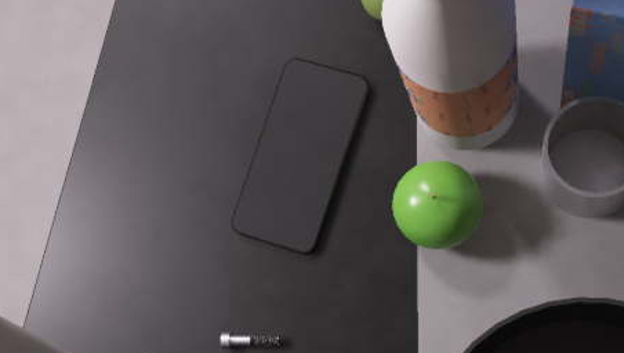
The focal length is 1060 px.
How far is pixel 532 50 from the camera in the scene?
30.77 inches

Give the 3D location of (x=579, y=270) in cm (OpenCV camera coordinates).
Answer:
(18.9, 6.7, 74.2)

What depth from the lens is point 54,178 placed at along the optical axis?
6.006 ft

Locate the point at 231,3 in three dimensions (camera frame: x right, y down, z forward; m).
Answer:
(-0.063, -0.136, 0.838)

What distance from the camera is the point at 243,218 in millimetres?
791

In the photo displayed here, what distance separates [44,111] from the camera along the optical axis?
6.104 feet

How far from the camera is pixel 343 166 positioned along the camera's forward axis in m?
0.786

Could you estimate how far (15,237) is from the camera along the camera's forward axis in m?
1.822

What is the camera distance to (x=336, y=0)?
0.821 meters

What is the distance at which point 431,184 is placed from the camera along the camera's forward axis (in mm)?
718

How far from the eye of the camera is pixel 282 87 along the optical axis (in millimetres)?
806

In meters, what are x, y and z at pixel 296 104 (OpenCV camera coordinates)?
(-0.012, -0.055, 0.802)
